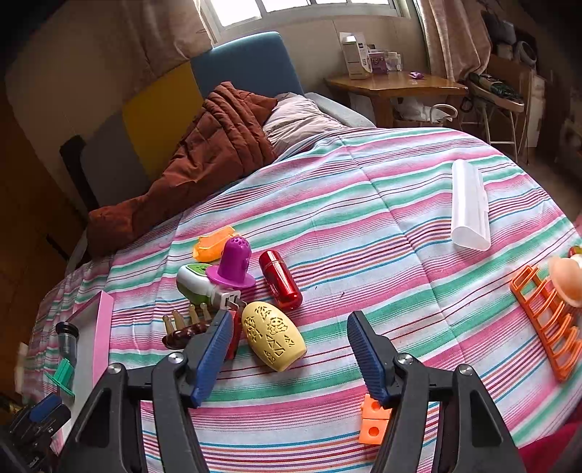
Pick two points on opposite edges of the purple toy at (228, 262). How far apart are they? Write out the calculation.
Physical span ≈ 4.6 cm
Edges: (225, 243), (232, 287)
Span in pixels = sqrt((232 - 225)^2 + (287 - 243)^2) = 45 px
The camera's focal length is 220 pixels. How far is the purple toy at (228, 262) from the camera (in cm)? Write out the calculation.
Depth = focal length * physical span / span in pixels = 220 * 4.6 / 45 = 22.5 cm
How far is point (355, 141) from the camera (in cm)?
37.6
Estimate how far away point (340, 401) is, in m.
0.149
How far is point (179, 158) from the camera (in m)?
0.417
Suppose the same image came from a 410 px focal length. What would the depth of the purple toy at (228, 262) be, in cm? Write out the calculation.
Depth = focal length * physical span / span in pixels = 410 * 4.6 / 45 = 41.9 cm
